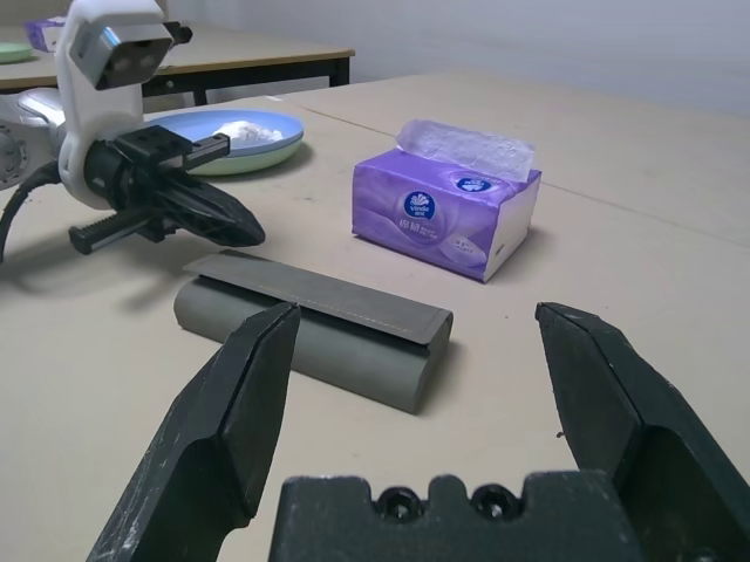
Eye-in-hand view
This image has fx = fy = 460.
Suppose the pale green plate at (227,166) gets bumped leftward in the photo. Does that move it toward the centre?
no

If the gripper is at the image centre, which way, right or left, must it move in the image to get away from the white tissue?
left

